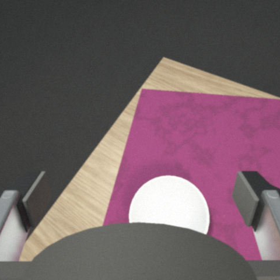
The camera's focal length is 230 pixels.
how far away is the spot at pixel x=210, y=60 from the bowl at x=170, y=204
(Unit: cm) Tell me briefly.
Looks like 112 cm.
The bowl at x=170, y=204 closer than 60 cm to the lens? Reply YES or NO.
YES.
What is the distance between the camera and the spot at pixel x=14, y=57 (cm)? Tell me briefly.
163 cm or so.
